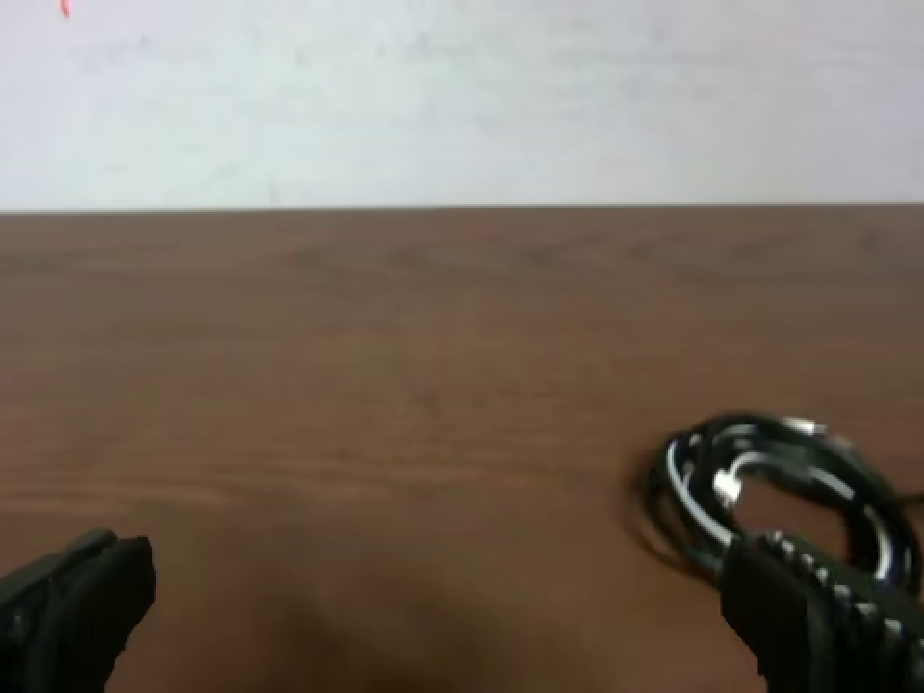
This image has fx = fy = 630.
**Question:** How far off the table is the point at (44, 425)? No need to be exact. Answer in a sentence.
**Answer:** It's 0.00m up.

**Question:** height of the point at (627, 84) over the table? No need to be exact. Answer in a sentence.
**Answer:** It's 0.12m up.

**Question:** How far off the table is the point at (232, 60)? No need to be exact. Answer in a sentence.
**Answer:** It's 0.13m up.

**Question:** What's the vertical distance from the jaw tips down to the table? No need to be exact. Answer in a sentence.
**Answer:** I'd estimate 0.17m.

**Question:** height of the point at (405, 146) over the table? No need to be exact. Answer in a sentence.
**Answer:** Its height is 0.06m.

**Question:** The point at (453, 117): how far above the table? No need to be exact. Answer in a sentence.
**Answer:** Its height is 0.08m.

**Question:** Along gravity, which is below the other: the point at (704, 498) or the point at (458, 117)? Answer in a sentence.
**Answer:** The point at (704, 498) is lower.

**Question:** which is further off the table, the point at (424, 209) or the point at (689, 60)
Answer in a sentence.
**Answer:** It's the point at (689, 60).

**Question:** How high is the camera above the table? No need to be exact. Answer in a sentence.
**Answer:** The camera is at 0.26m.

